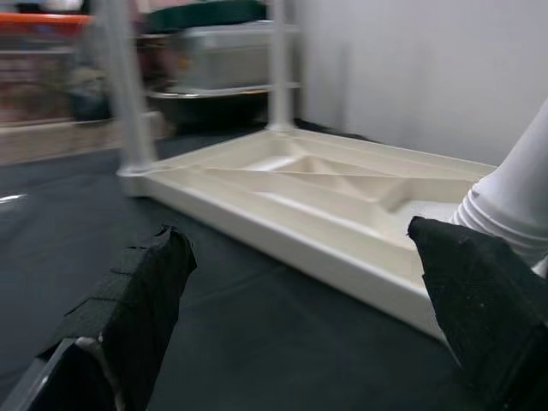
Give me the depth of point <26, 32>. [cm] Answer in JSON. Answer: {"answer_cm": 90.1}
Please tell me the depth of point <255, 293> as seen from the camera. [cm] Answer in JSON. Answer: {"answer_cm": 32.5}
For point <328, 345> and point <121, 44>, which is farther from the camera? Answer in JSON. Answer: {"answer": "point <121, 44>"}
